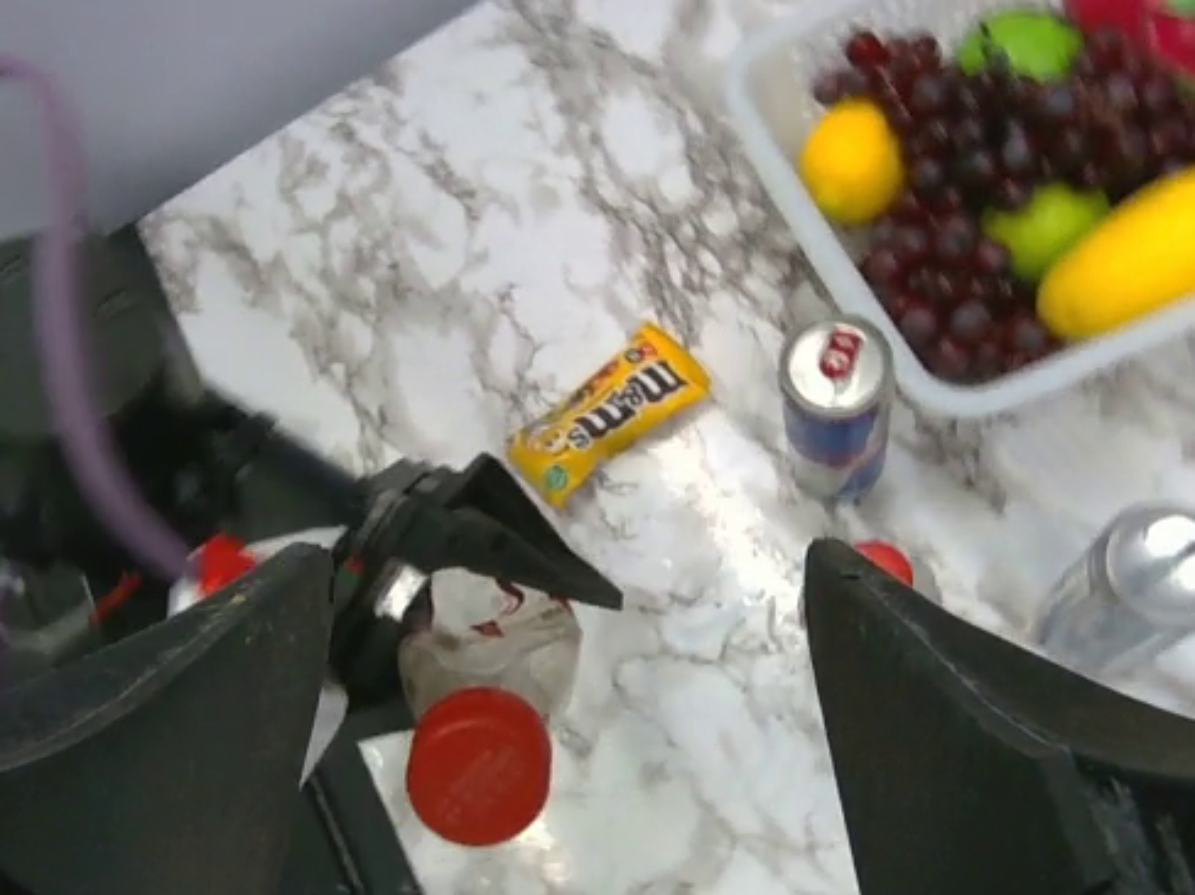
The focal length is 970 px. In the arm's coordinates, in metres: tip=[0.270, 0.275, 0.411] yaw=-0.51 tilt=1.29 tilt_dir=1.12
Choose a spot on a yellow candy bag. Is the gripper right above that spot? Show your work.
Yellow candy bag: at (604, 413)
Where the gripper would land: (750, 769)
Gap right in the image ≈ -0.071 m
Gap up in the image ≈ 0.201 m
Image right, in the arm's axes = (cos(yaw), sin(yaw)) = (cos(-0.51), sin(-0.51)) = (0.873, -0.488)
Image up, in the arm's axes = (-sin(yaw), cos(yaw)) = (0.488, 0.873)
Move = gap right * image right + gap up * image up = -0.071 * (0.873, -0.488) + 0.201 * (0.488, 0.873) = (0.036, 0.210) m
Goal = tip + move = (0.270, 0.275) + (0.036, 0.210) = (0.306, 0.485) m
Length of the move = sqrt(0.036^2 + 0.210^2) = 0.213 m
Lined up (within 0.02 m)? 0.213 >= 0.02, so no
